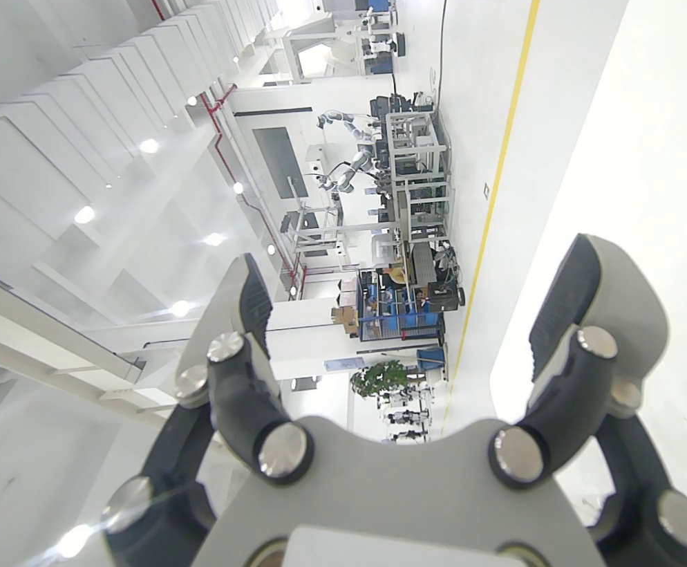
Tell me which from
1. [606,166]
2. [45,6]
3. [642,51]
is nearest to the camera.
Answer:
[642,51]

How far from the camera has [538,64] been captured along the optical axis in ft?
4.438

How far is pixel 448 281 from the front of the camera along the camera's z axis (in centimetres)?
431.2

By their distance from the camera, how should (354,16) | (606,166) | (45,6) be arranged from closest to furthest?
(606,166) < (45,6) < (354,16)

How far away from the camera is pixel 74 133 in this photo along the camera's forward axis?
3.956 meters

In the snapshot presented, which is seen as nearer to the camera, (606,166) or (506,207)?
(606,166)

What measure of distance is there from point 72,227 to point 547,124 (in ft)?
17.800

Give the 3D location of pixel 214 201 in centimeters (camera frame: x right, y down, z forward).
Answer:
(-252.0, -173.4, 666.0)

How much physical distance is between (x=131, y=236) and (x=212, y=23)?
3572mm

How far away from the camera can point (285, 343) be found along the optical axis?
6785 millimetres

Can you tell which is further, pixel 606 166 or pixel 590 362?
pixel 606 166

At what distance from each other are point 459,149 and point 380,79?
3.871 meters

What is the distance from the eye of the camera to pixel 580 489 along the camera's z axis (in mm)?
398

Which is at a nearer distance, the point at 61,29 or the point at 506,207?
the point at 506,207

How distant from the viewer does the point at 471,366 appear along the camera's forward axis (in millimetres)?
3958

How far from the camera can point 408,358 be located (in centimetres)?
616.1

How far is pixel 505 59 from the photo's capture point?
5.693 ft

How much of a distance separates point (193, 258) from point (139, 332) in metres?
1.509

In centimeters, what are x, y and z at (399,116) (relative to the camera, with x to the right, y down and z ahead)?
(78.0, -232.5, 388.5)

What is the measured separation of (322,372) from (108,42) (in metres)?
6.248

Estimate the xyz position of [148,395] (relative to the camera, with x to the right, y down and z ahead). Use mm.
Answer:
(-2809, 1578, 5699)

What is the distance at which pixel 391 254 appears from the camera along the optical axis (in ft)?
15.741

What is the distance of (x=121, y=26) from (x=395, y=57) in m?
4.527
